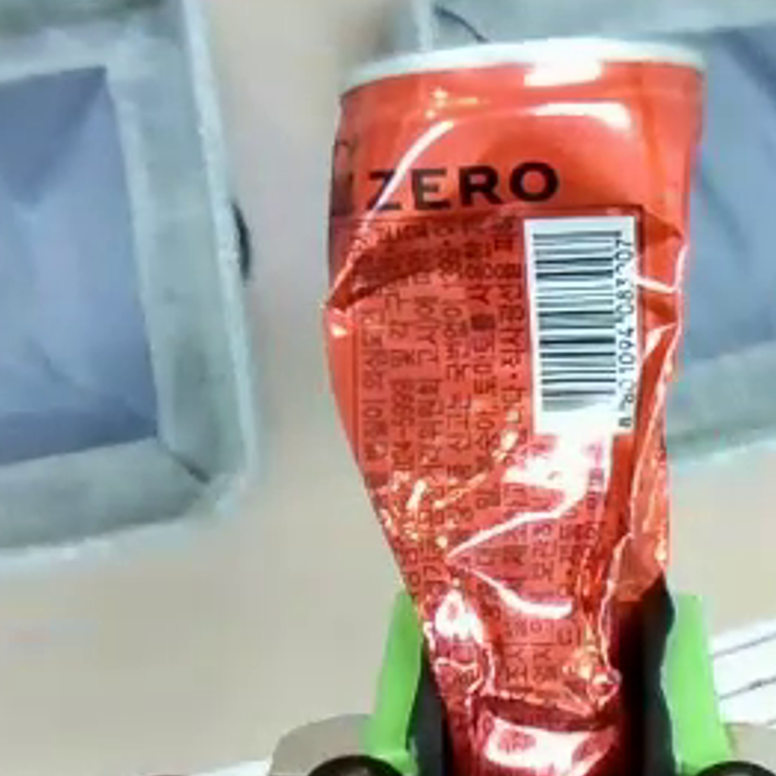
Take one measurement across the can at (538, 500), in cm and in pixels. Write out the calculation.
Actual size: about 3.8 cm
Edge pixels: (370, 494), (666, 506)
Size in the image = sqrt((666 - 370)^2 + (506 - 494)^2) = 296 px
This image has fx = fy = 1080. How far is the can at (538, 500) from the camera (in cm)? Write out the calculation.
Depth = focal length * actual size / size in the image = 1080 * 3.8 / 296 = 13.9 cm
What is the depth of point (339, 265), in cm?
13.5
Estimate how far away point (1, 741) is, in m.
0.43
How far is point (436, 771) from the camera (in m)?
0.13
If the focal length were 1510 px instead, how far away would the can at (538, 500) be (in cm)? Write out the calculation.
Depth = focal length * actual size / size in the image = 1510 * 3.8 / 296 = 19.4 cm
